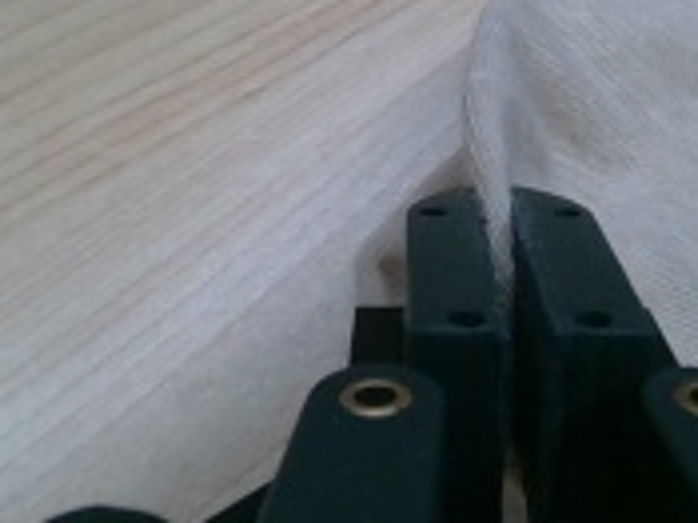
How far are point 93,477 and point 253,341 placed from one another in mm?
31

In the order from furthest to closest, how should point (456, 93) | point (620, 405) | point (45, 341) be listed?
point (456, 93)
point (45, 341)
point (620, 405)

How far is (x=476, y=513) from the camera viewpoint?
8.1cm

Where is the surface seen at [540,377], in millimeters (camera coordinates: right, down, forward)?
(18, 11, 82)

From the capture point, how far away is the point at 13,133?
0.163m

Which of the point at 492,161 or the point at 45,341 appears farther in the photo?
the point at 45,341

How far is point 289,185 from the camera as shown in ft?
0.520

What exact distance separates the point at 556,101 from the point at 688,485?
3.61 inches

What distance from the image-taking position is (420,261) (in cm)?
9.2

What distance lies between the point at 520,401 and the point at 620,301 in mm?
16

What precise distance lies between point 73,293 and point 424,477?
9.9cm

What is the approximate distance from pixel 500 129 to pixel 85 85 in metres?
0.084

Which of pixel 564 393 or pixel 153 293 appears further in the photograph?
pixel 153 293

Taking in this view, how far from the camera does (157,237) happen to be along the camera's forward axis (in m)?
0.153

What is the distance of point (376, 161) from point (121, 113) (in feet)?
0.161

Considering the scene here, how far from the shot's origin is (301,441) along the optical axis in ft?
0.224

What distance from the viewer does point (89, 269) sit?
150mm

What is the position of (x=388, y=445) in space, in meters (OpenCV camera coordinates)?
(0.003, 0.014, 0.067)

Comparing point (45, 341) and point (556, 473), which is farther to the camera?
point (45, 341)

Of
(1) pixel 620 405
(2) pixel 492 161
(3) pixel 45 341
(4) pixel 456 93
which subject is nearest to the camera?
(1) pixel 620 405

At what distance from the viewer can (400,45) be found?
0.175m

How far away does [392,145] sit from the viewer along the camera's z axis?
6.43 inches

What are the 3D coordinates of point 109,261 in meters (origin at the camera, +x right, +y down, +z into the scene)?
(-0.040, 0.000, 0.151)
